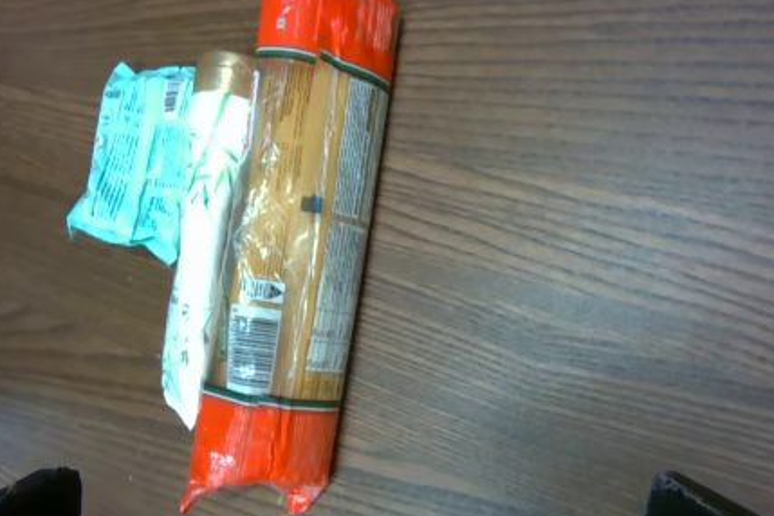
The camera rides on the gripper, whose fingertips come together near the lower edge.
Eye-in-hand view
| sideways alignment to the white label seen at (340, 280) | left: 11 mm |
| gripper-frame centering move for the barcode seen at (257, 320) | left: 53 mm, then down: 69 mm |
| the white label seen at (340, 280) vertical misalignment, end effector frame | down: 57 mm |
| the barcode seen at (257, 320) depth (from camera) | 301 mm |
